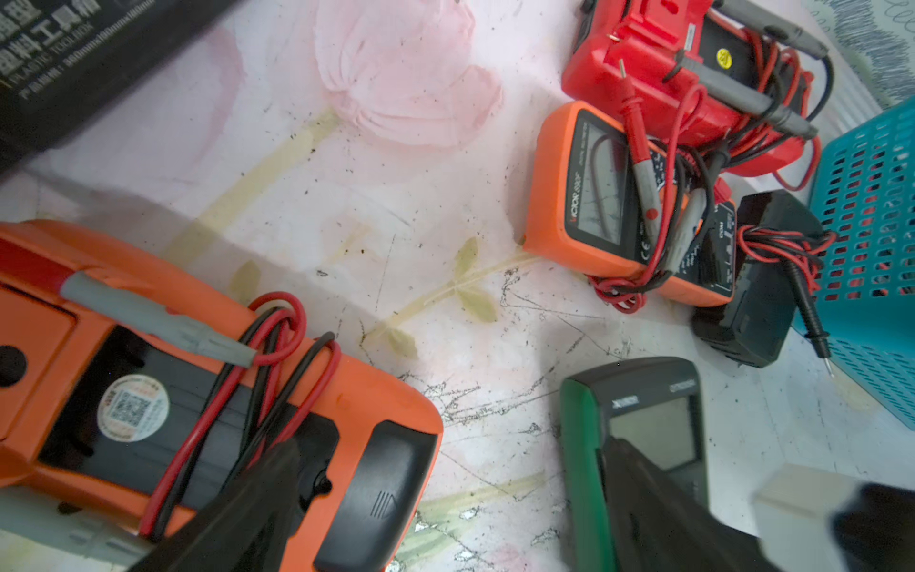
- If y counts upward from the bottom of the image, does min(y of the green meter seen at [636, 400], y of the orange multimeter seen at [586, 227]) equal the y of the green meter seen at [636, 400]?
= yes
- Which border of the frame, left or right, lies furthest from the green meter seen at [636, 400]?
= left
- Which of the orange multimeter seen at [586, 227] or the green meter seen at [636, 400] leaves more empty space between itself and the bottom of the image?
= the orange multimeter
